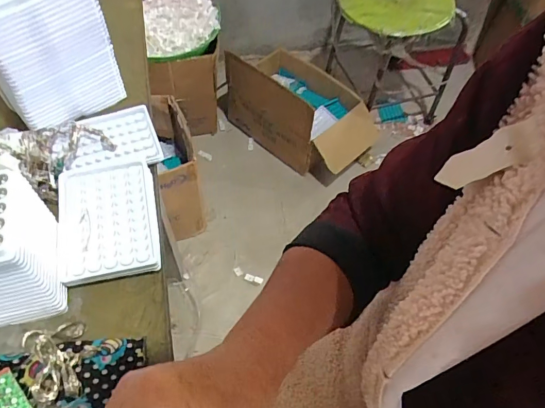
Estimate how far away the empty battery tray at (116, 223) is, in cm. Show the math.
Opposite edges: (109, 165), (109, 279)
True size ≈ 12.1 cm
Size in the image = 279 - 165 = 114 px
Focal length ≈ 400 px
Distance from the camera = focal length × true size / size in the image = 400 × 12.1 / 114 = 42.5 cm
